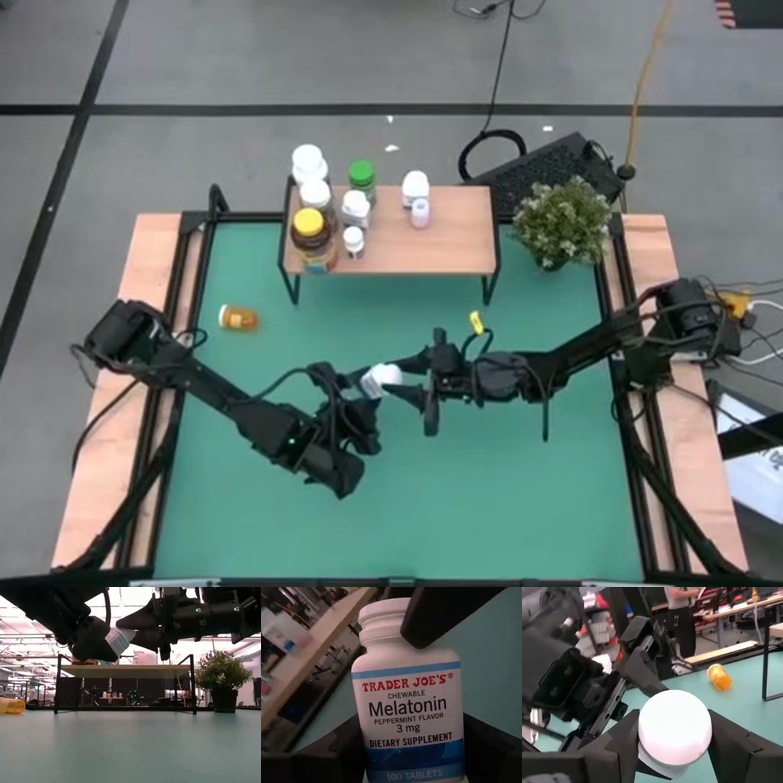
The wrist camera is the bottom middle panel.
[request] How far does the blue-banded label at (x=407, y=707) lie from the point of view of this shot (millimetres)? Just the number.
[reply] 70
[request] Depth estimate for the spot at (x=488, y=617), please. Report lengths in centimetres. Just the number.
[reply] 30
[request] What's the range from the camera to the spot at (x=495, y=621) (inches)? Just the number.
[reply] 11
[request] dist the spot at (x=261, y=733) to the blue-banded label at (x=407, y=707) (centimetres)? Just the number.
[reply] 24
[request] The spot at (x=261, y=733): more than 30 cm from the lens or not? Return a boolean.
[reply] False
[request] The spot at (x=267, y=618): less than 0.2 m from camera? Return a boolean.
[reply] False
